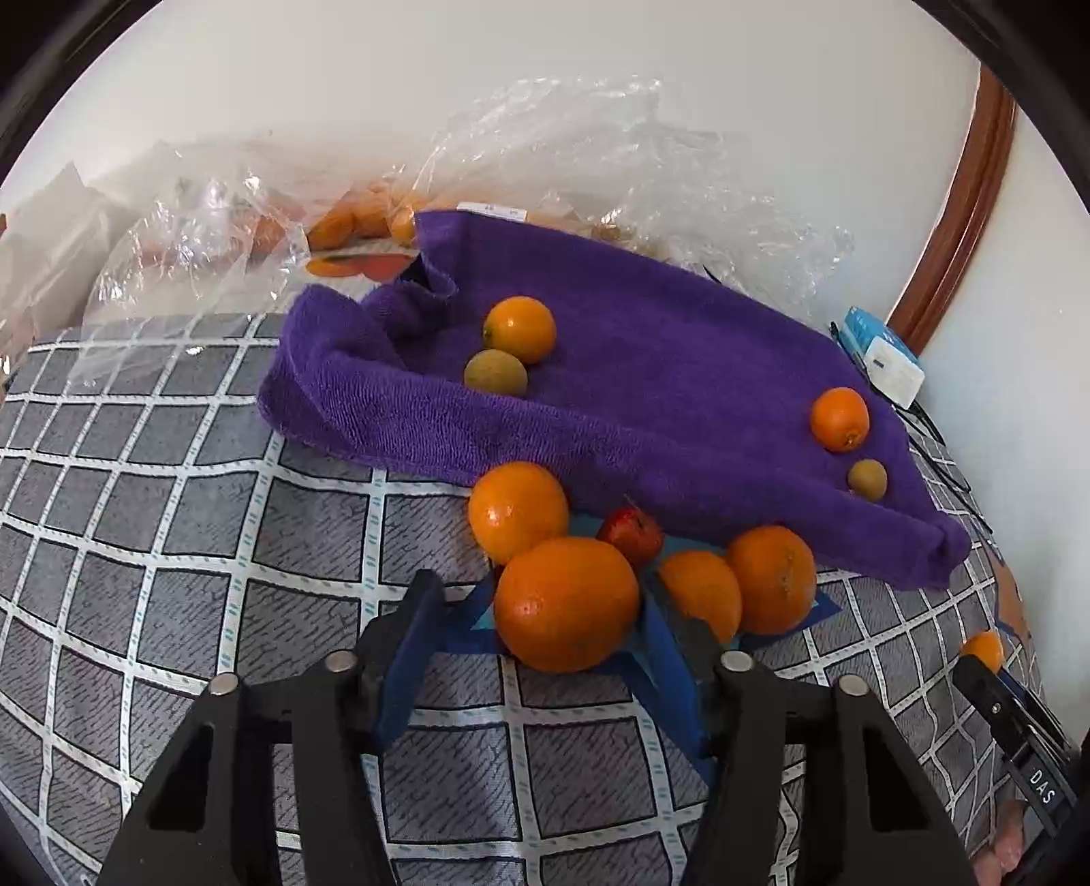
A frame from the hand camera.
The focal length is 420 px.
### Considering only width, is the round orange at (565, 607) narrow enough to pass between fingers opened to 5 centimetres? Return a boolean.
True

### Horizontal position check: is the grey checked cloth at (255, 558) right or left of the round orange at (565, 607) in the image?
Left

